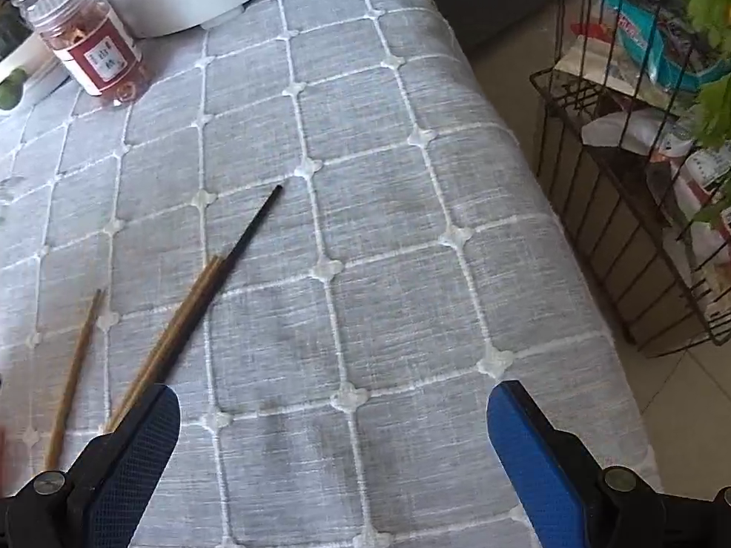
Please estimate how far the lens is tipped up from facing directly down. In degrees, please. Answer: around 25°
